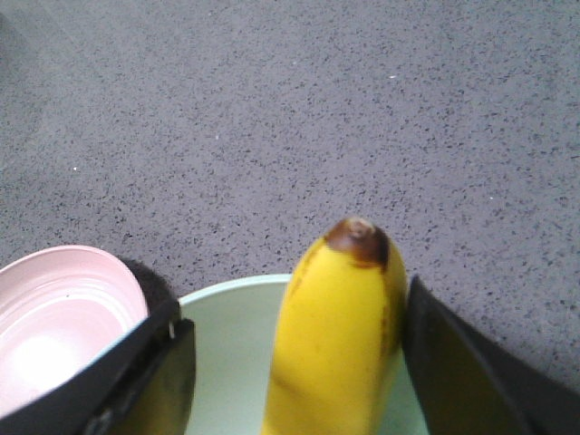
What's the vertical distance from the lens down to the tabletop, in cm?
24.0

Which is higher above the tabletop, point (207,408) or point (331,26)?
point (207,408)

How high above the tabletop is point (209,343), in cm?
6.9

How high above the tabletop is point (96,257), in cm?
2.5

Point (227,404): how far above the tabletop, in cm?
3.4

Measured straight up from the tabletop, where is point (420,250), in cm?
0.0

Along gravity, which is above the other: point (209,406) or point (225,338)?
point (225,338)

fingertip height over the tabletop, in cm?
13.1

